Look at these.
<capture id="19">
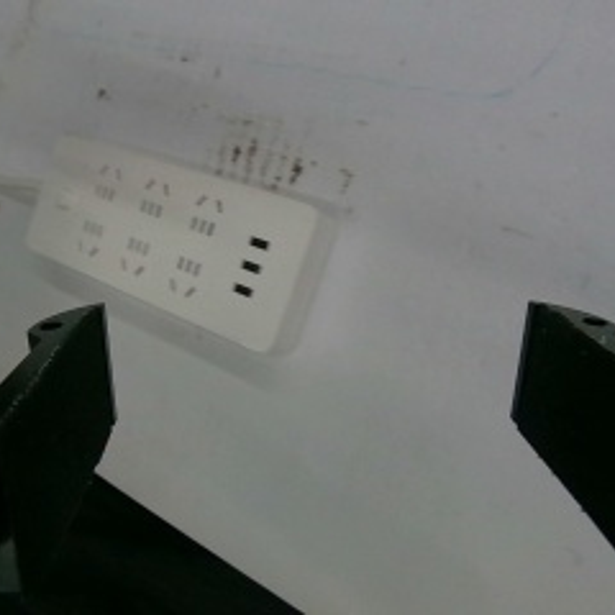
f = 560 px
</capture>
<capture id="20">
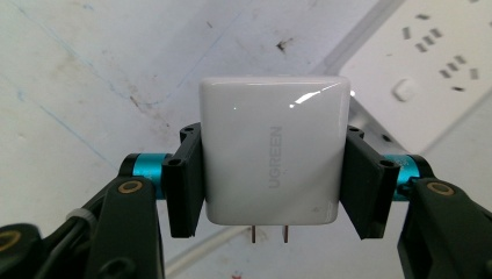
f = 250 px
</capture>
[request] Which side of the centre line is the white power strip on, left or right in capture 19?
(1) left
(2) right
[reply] 1
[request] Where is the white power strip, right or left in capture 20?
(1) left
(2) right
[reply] 2
